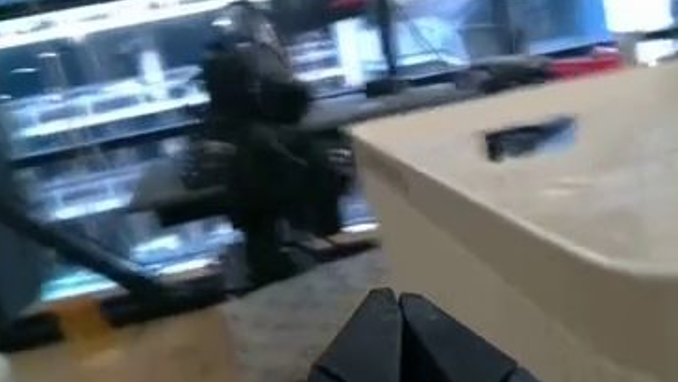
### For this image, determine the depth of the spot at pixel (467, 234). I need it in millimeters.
The depth is 229mm.

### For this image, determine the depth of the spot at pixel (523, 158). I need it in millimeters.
The depth is 479mm.

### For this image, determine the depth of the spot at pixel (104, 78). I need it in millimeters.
The depth is 2743mm.

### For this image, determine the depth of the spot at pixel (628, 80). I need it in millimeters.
The depth is 488mm.

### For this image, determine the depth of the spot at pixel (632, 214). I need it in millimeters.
The depth is 482mm.

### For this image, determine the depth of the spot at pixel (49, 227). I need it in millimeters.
The depth is 729mm.

